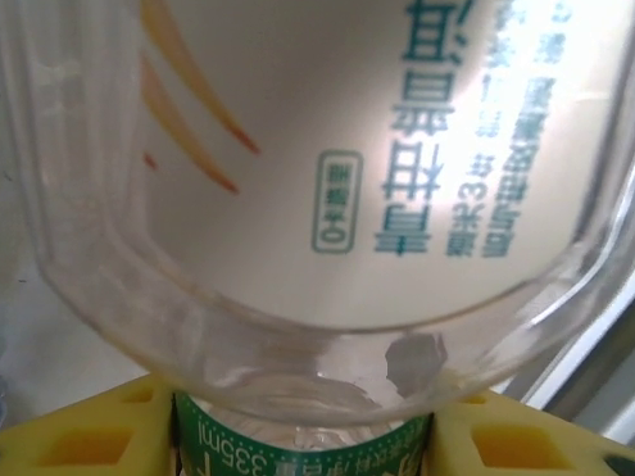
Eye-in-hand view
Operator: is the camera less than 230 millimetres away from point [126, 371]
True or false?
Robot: True.
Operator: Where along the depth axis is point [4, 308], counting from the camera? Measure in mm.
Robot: 112 millimetres.
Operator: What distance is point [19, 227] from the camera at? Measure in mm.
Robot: 104 millimetres.
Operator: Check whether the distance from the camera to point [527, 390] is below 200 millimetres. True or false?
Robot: True.
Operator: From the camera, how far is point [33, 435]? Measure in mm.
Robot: 66 millimetres.
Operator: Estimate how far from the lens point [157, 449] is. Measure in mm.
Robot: 65 millimetres.
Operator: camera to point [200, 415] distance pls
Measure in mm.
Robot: 70 millimetres.
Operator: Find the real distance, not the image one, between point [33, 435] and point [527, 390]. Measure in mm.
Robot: 126 millimetres.
